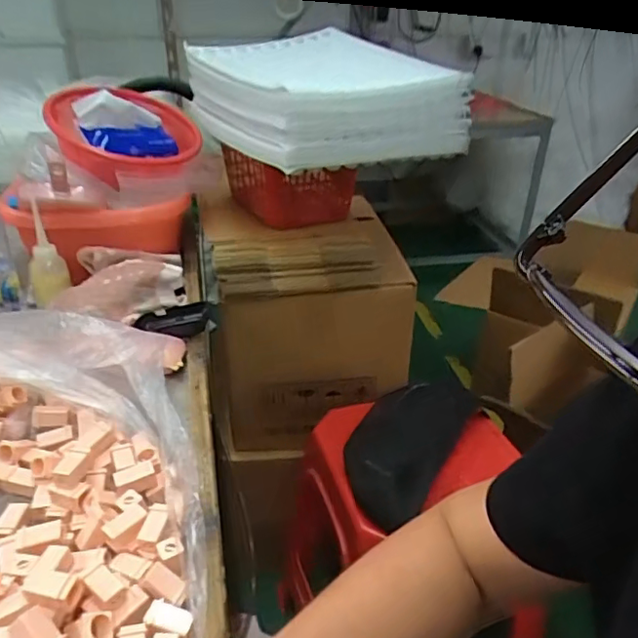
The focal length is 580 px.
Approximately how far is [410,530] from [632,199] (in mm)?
2588

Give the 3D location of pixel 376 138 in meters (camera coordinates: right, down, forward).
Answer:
(0.077, -0.245, 0.779)

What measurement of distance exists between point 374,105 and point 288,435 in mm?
569

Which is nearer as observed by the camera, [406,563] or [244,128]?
[406,563]

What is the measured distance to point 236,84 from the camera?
0.807m

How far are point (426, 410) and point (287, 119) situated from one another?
17.58 inches

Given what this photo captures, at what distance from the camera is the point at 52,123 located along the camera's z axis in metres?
0.812

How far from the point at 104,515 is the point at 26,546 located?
0.203ft

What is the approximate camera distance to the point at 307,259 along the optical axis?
893 mm

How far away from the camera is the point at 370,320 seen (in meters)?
0.954

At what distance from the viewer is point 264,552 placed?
1126mm

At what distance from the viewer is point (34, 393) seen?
641 millimetres

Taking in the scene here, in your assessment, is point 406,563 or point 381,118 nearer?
point 406,563

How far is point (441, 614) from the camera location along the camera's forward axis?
35.1 cm

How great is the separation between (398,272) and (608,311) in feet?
1.999

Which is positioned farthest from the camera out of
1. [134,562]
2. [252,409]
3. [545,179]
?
[545,179]

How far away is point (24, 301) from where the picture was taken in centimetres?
88.0

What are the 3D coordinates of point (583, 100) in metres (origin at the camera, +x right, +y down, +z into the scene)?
(0.969, -0.798, 2.109)

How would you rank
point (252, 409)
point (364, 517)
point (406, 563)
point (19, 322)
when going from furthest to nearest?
point (252, 409)
point (364, 517)
point (19, 322)
point (406, 563)

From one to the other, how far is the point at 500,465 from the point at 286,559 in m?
0.548

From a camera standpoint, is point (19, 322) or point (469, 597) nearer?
point (469, 597)

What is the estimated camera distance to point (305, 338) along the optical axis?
0.930 meters

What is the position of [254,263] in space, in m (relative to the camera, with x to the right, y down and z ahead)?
(-0.098, -0.083, 0.870)
